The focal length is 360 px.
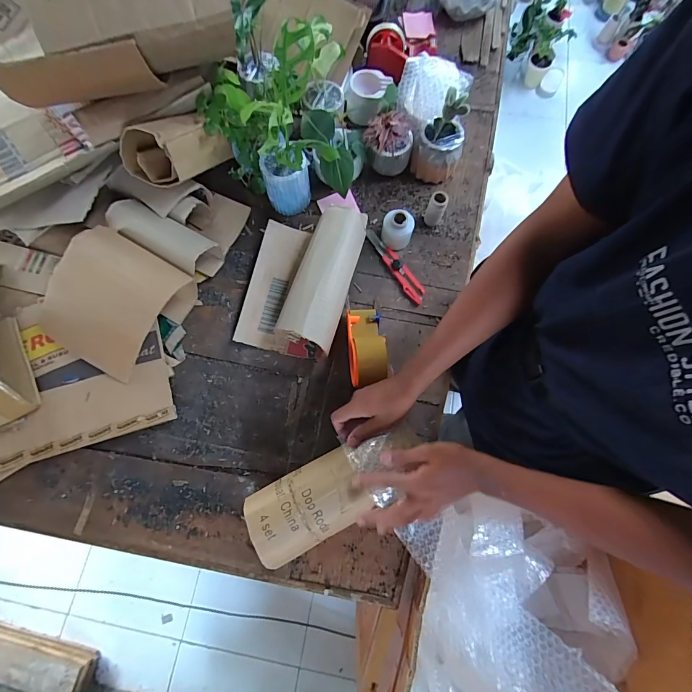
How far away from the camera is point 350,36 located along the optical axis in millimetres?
783

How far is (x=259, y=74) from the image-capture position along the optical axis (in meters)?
0.784

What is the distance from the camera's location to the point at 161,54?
1.930ft

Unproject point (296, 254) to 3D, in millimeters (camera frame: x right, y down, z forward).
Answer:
(-100, -183, 725)

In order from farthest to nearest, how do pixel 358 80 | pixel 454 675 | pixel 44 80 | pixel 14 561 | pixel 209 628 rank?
pixel 14 561
pixel 209 628
pixel 358 80
pixel 454 675
pixel 44 80

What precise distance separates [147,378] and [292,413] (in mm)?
264

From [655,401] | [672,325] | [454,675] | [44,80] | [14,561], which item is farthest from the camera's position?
[14,561]

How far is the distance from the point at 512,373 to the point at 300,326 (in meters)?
0.325

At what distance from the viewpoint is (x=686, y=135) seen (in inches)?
8.87

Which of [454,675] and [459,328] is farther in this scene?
[454,675]

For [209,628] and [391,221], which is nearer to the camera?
[391,221]

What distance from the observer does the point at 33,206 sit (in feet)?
2.180

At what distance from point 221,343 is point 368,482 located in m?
0.384

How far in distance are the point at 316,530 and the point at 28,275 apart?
72.0 cm

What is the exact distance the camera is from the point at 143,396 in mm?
622

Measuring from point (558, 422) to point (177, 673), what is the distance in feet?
4.685

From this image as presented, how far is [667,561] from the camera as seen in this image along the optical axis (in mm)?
333

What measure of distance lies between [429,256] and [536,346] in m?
0.377

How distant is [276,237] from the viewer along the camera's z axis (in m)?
0.723

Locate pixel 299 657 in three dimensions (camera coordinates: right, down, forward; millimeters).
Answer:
(-152, 1013, 1139)

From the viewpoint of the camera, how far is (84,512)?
58.9 centimetres

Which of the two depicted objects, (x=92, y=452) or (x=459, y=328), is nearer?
(x=459, y=328)

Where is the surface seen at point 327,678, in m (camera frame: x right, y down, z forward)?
(-0.060, 1.056, 1.111)
